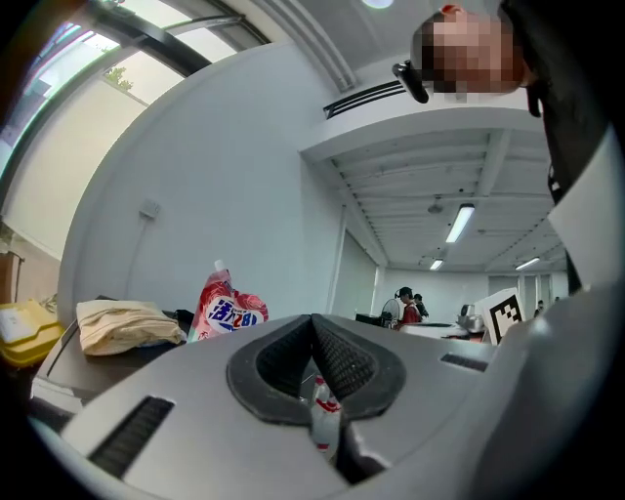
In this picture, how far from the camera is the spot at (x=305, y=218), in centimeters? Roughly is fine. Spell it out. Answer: one hundred forty-four centimetres
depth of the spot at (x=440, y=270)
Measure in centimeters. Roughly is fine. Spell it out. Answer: three hundred eighty-four centimetres
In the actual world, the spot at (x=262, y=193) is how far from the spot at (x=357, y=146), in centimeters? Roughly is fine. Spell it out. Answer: ninety-six centimetres
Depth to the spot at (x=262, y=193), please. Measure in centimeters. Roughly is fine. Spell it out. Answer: one hundred three centimetres
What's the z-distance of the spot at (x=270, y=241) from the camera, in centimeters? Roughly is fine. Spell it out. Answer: one hundred eleven centimetres
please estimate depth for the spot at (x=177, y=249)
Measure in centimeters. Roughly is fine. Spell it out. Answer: sixty centimetres
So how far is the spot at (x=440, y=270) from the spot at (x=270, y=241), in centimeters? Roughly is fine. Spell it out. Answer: five hundred thirty-one centimetres
